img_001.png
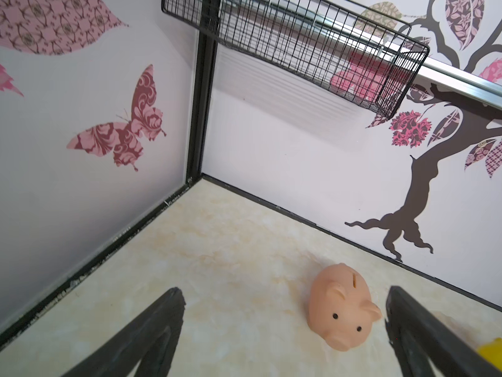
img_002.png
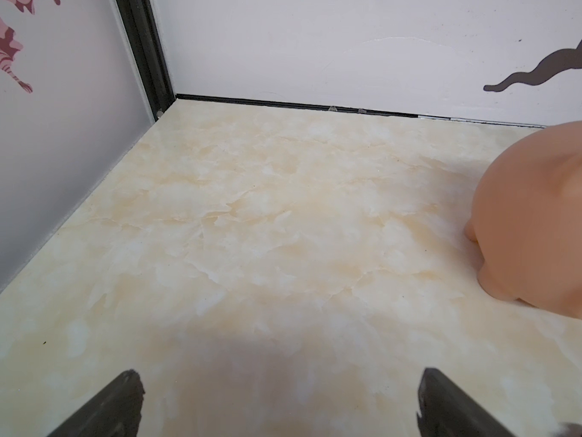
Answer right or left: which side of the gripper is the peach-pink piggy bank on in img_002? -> right
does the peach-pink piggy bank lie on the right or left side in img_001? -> right
